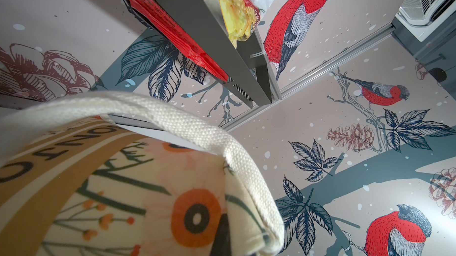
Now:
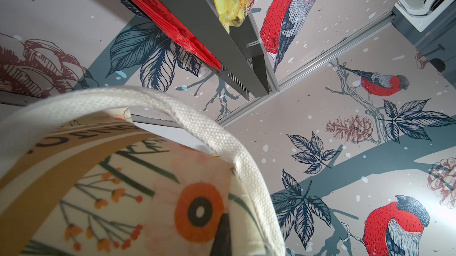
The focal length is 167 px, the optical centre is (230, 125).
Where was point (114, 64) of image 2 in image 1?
[125, 73]
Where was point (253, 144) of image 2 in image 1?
[255, 151]
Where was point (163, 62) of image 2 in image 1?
[171, 71]
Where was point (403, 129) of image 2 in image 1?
[404, 138]
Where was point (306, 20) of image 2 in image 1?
[308, 32]
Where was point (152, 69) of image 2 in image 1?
[160, 78]
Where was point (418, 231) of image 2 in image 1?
[420, 241]
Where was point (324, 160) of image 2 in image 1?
[325, 167]
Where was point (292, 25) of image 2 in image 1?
[295, 36]
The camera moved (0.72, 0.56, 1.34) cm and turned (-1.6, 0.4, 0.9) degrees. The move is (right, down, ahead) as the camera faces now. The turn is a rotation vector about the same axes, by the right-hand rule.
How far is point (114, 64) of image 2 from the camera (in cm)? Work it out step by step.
Same point in image 1: (125, 73)
Lens distortion: small
With the camera's turn undone = (125, 73) rotated by (1.6, -0.4, -0.9) degrees = (122, 69)
Shift in x = 122 − 114 = 8 px, too small to triangulate
Depth ≈ 37.8 cm
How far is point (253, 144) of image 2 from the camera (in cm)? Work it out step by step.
Same point in image 1: (255, 151)
Lens distortion: small
With the camera's turn undone = (255, 151) rotated by (1.6, -0.4, -0.9) degrees = (254, 146)
Shift in y = 146 − 144 = 2 px, too small to triangulate
Depth ≈ 89.6 cm
